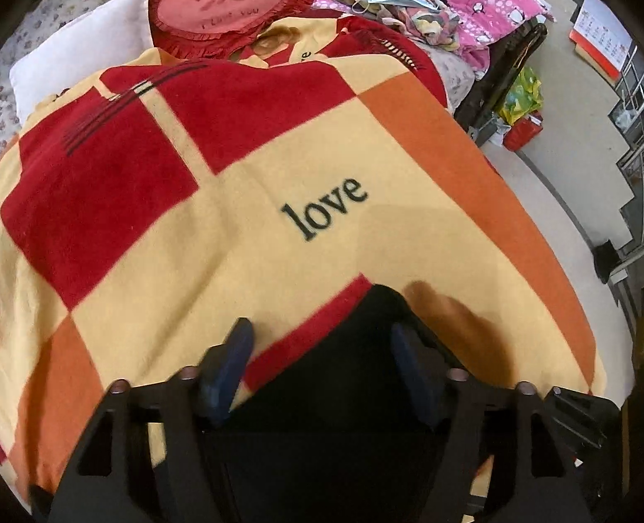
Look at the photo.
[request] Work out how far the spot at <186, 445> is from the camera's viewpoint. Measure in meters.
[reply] 0.04 meters
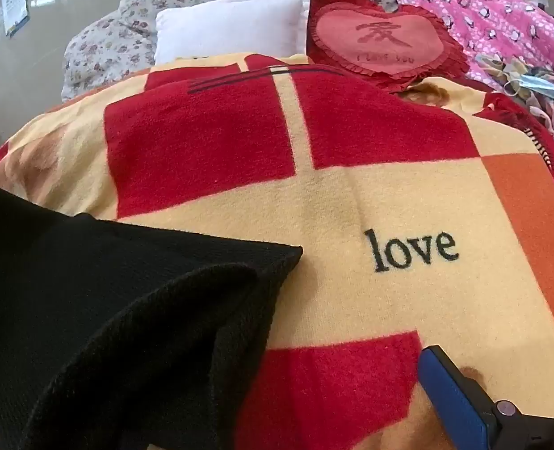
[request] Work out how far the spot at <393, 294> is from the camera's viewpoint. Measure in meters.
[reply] 0.11 meters
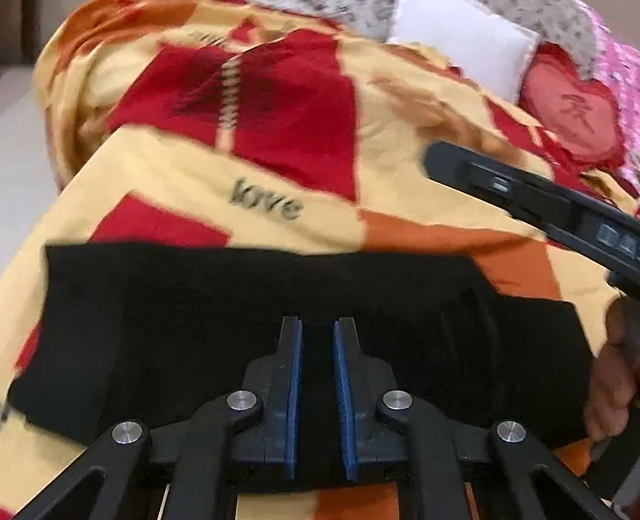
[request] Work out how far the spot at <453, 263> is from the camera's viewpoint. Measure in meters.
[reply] 0.28 meters
